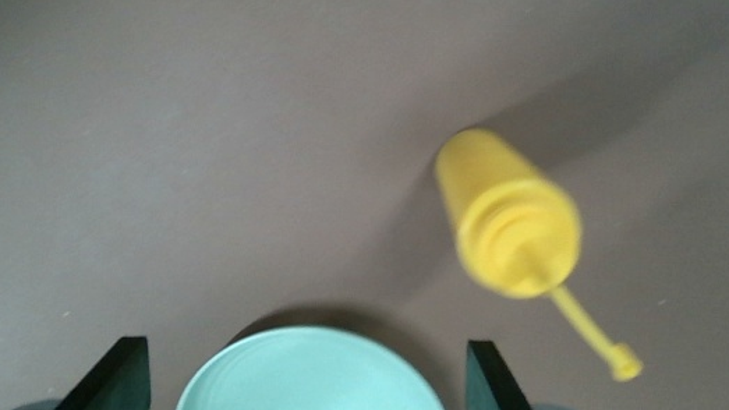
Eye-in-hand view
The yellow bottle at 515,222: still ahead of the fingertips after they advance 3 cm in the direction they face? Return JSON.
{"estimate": true}
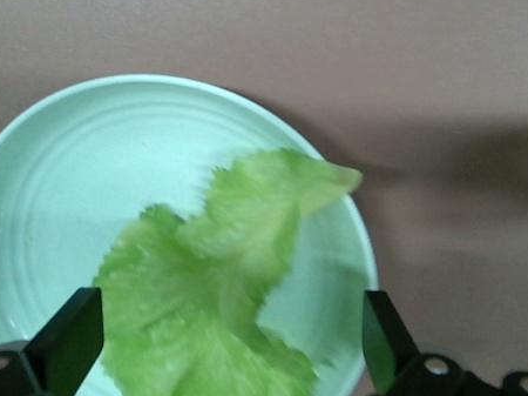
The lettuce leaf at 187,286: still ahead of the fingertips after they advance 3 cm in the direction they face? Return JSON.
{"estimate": true}
